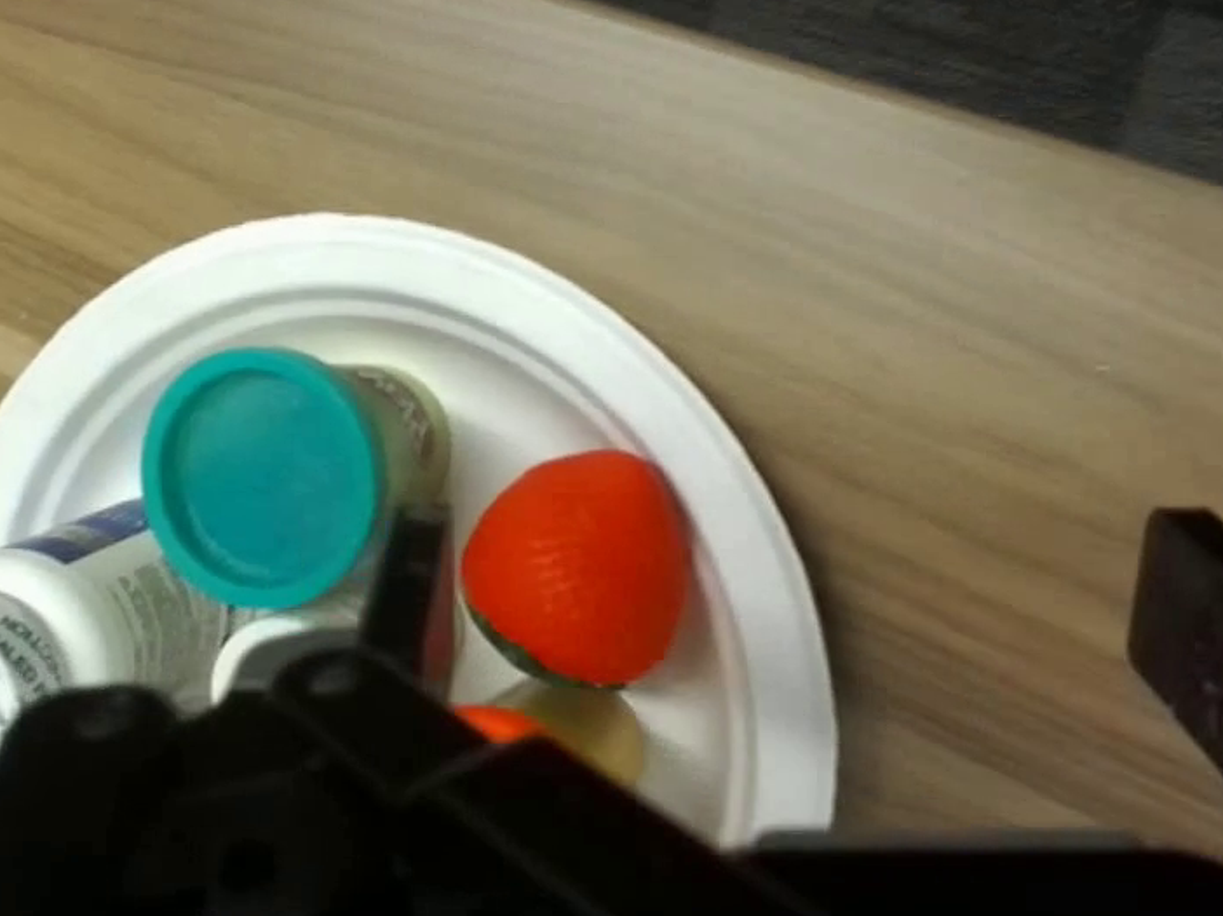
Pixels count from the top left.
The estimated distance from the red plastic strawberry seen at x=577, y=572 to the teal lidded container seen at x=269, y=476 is 6 cm.
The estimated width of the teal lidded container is 5 cm.
